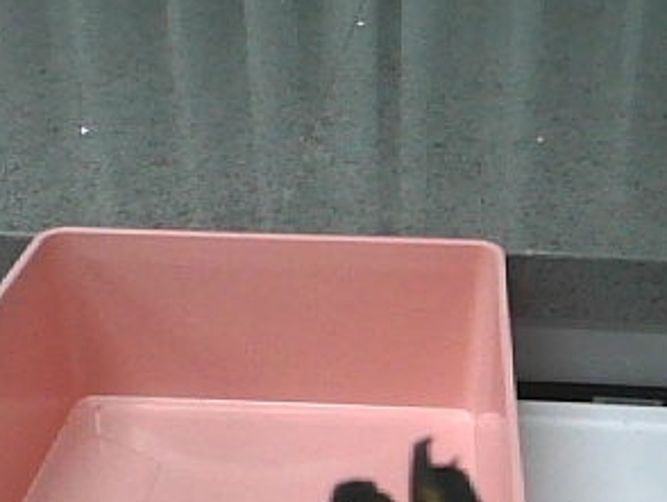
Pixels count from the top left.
Query: How far does the camera sit from the surface at [80, 423]? Answer in a sentence.
Result: The camera sees the surface at [80, 423] at a depth of 24 inches.
Query: what is distance of the surface at [196, 114] to the camera
Answer in a sentence.
Result: The range from the camera to the surface at [196, 114] is 30 inches.
Query: What's the camera's distance to the surface at [277, 289]? Answer in a sentence.
Result: The estimated depth of the surface at [277, 289] from the camera is 23 inches.
Query: Depth estimate for the surface at [316, 328], please. Answer in a sentence.
Result: The estimated depth of the surface at [316, 328] from the camera is 23 inches.
Query: I need the actual distance from the surface at [277, 289] to the surface at [556, 428], not the on-screen one. Answer in a sentence.
Result: The straight-line distance between the surface at [277, 289] and the surface at [556, 428] is 7 inches.
Query: The surface at [289, 196] is less than 10 inches from camera, true?
Result: no
Query: I want to know how far the surface at [162, 228] is from the surface at [196, 114]. Answer in a sentence.
Result: The actual distance between the surface at [162, 228] and the surface at [196, 114] is close to 7 inches.
Query: From this vantage point, how far off is the surface at [162, 228]? Answer in a sentence.
Result: Looking through the camera, the surface at [162, 228] is about 24 inches away.
